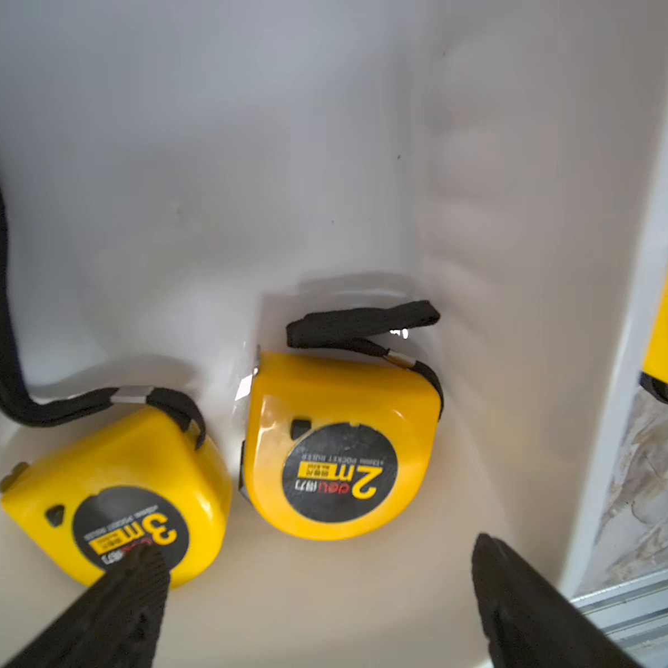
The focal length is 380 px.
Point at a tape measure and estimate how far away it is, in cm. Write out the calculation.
Position in the image: (343, 421)
Edges: (341, 310), (341, 538)
Size in the image = 538 - 310 = 228 px
Physical size: about 6.9 cm
Distance = focal length * physical size / size in the image = 380 * 6.9 / 228 = 11.5 cm
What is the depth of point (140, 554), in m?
0.087
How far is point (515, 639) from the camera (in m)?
0.079
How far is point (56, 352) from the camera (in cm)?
11.5
